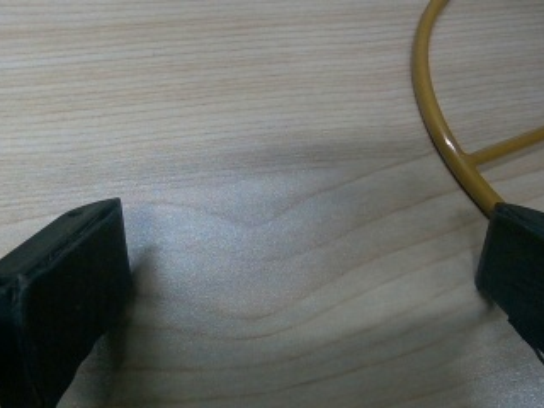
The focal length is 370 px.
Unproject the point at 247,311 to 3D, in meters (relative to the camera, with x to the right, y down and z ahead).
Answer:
(-0.008, 0.033, 0.113)

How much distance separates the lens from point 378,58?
15.6 cm

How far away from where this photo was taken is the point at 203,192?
0.129m

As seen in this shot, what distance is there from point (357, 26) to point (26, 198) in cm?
15.0

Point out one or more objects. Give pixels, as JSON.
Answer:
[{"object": "ring", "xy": [427, 111]}]

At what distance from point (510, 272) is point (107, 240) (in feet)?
0.299

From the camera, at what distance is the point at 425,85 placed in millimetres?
144

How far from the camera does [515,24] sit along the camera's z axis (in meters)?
0.167

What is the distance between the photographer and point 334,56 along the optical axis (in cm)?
15.6

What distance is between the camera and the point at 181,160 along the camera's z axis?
0.439 feet

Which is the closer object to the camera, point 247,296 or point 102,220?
point 102,220

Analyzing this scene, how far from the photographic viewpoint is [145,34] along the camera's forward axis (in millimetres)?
158

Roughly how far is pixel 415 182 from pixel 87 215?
0.106 m

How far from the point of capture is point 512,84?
152mm

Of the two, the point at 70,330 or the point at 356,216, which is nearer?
the point at 70,330

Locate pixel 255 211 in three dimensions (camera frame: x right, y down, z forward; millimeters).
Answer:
(-6, 3, 126)

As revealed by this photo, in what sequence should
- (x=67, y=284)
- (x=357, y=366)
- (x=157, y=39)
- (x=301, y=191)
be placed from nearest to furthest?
(x=67, y=284) → (x=357, y=366) → (x=301, y=191) → (x=157, y=39)

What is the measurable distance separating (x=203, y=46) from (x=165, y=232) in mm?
84
